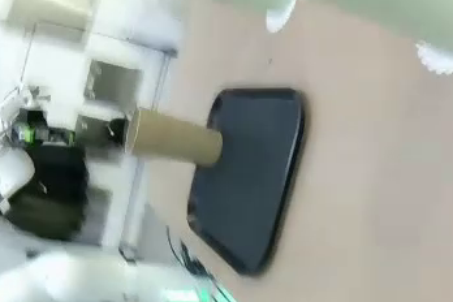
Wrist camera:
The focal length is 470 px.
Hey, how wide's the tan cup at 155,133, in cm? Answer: 6.7 cm
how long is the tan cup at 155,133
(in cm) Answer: 17.0 cm
